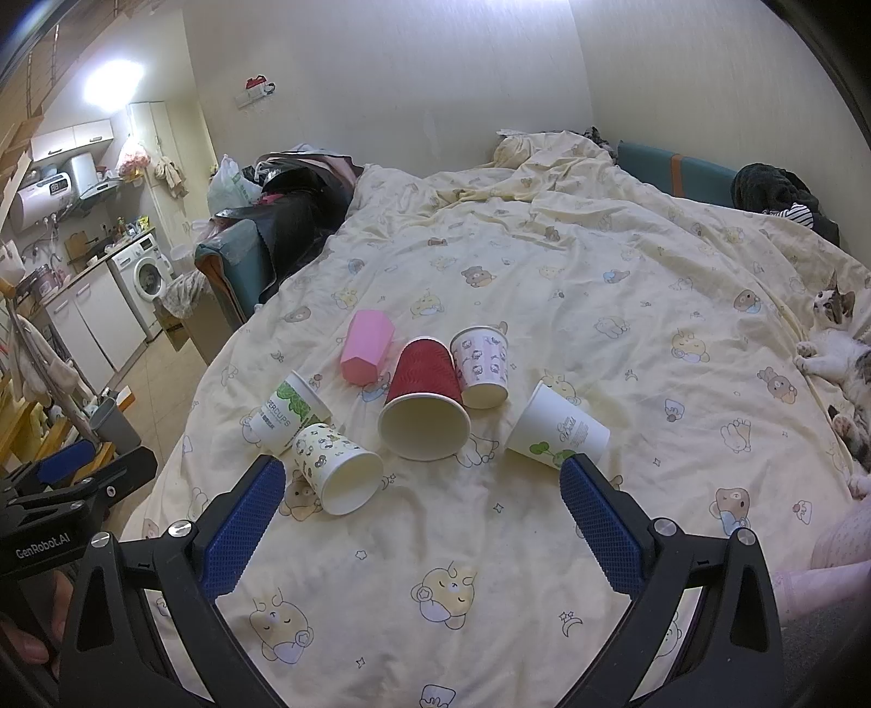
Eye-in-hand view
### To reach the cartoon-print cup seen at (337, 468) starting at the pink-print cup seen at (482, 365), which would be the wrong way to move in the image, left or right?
Right.

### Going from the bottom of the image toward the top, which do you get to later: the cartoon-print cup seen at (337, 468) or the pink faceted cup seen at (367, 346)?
The pink faceted cup.

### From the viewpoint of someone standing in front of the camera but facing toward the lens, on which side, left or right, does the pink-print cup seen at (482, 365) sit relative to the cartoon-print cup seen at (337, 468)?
Left.

